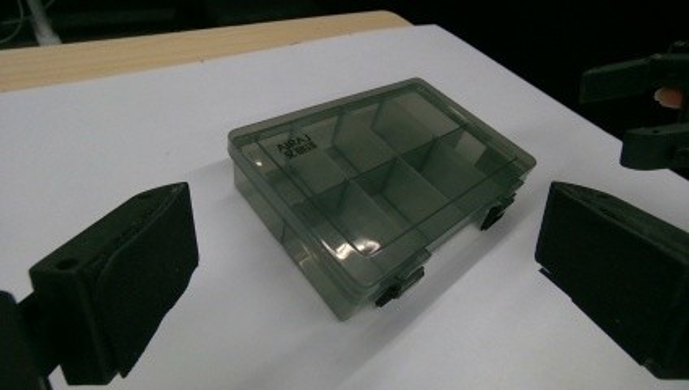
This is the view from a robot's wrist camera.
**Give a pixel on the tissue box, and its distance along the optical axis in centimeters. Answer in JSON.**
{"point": null, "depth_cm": null}

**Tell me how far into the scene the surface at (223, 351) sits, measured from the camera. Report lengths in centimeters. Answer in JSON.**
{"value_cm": 18.0}

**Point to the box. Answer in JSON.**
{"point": [382, 187]}

